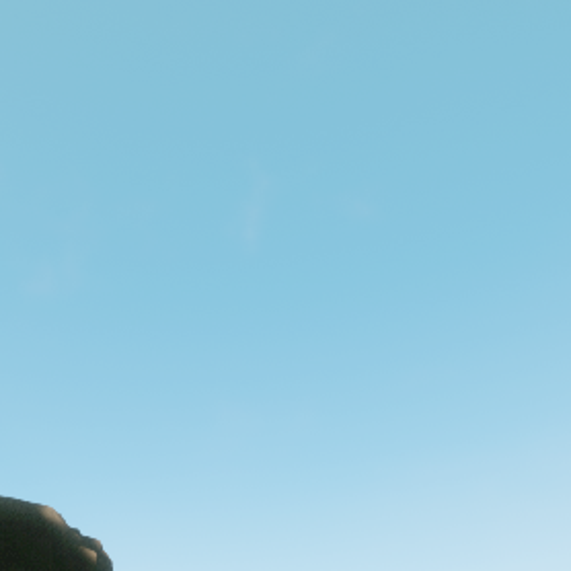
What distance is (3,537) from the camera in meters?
19.8

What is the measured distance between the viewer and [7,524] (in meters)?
20.4

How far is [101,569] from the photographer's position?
22.9 metres

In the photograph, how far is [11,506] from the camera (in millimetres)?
21634

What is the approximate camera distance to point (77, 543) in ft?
73.5

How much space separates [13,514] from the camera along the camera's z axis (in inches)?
840
